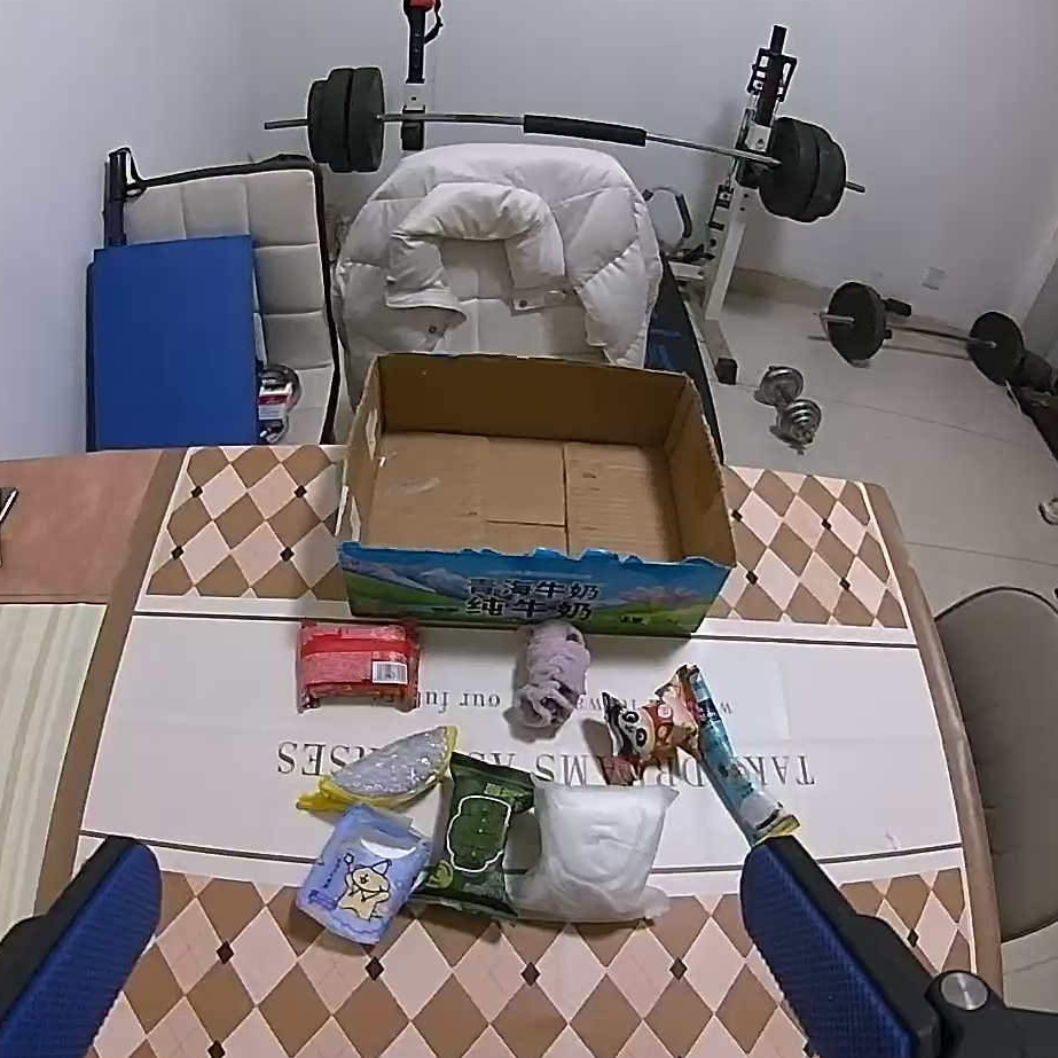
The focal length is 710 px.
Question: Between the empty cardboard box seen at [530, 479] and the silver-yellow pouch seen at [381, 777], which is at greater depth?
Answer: empty cardboard box

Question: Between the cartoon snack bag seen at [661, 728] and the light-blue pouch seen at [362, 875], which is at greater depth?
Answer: cartoon snack bag

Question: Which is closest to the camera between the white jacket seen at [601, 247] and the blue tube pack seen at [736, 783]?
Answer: blue tube pack

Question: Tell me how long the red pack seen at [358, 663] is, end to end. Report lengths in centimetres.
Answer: 10.3

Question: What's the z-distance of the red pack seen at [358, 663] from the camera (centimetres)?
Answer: 58.4

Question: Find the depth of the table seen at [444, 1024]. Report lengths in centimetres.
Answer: 45.4

